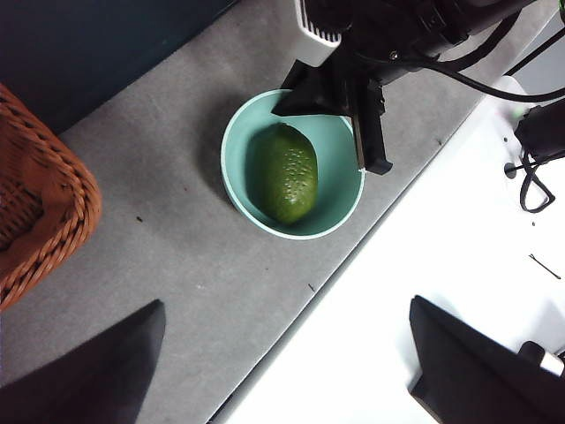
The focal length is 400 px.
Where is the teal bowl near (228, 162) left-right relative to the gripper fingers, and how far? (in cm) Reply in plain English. 4.9 centimetres left to line up with the teal bowl.
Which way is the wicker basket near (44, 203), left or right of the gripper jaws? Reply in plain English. The wicker basket? left.
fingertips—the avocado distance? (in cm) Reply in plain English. Roughly 20.4 centimetres.
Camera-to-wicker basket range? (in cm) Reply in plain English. 27.8 centimetres, roughly.
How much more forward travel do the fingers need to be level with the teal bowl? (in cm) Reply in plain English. 20.5 centimetres.
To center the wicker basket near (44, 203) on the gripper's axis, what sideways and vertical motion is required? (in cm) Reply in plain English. The sideways and vertical offset from the gripper's axis to the wicker basket near (44, 203) is 16.9 centimetres left and 2.1 centimetres down.
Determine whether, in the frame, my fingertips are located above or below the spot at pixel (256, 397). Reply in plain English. The fingertips appear above the spot at pixel (256, 397) in the frame.
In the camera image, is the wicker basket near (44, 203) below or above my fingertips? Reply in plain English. In the camera image, the wicker basket near (44, 203) is above the fingertips.
